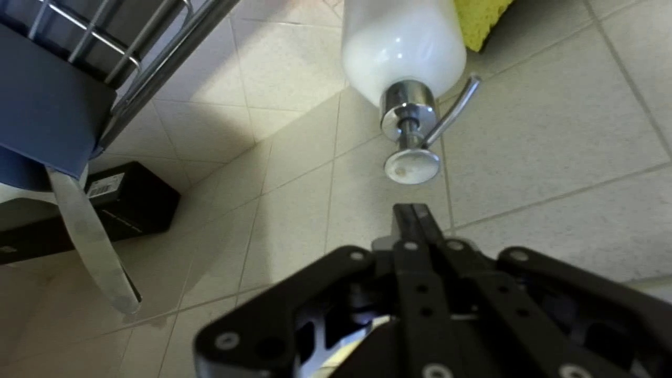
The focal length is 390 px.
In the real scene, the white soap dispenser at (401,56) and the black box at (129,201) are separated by 44.8 cm, point to point.
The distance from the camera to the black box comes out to 51.6 cm.
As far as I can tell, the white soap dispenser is 20.9 cm from the camera.
